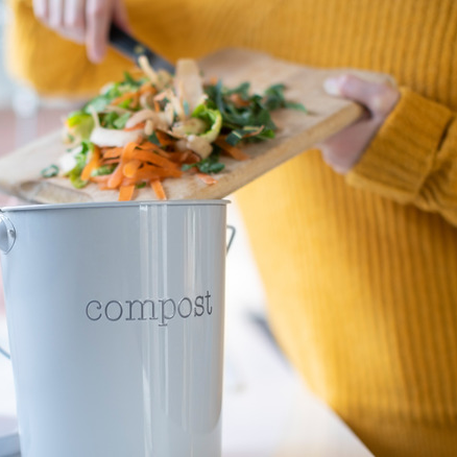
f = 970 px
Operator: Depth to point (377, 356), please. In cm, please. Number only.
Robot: 91.5
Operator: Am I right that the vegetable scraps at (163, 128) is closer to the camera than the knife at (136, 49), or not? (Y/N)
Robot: Y
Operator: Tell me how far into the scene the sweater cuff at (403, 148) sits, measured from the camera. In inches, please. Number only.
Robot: 30.3
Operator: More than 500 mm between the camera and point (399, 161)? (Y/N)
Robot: Y
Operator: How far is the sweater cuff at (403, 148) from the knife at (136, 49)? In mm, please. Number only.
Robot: 256
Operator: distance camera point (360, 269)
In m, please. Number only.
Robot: 0.915
